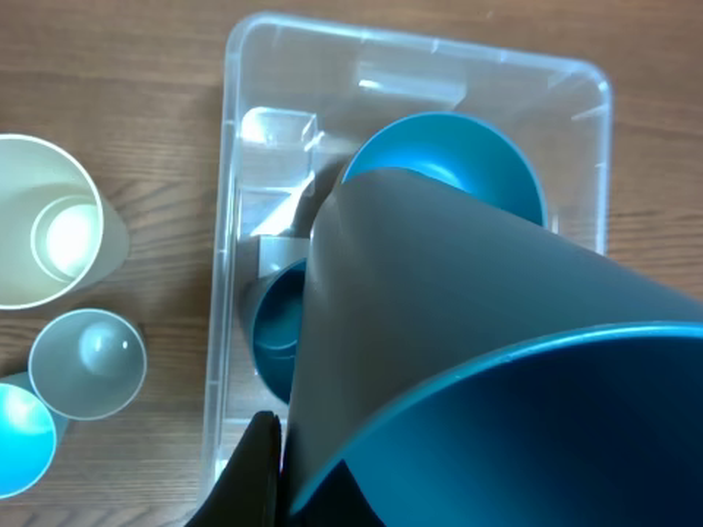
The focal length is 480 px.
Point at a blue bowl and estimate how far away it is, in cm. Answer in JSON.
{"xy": [444, 145], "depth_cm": 39.2}
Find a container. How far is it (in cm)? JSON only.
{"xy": [327, 79], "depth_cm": 36.6}
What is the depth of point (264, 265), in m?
0.427
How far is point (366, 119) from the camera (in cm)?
42.5
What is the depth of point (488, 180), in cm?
39.9
